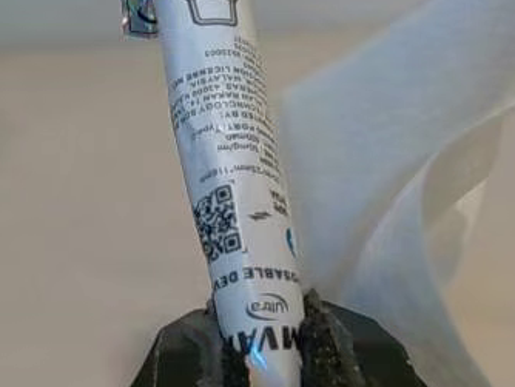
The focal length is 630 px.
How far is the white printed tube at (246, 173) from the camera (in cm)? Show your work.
Real size: about 1.5 cm
Edge pixels: (187, 186), (280, 167)
Size in pixels = sqrt((280 - 187)^2 + (186 - 167)^2) = 95 px
Distance from the camera = focal length * real size / size in pixels = 630 * 1.5 / 95 = 9.9 cm
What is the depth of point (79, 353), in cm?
28.5
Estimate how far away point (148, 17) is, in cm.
12.7
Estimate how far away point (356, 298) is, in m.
0.113
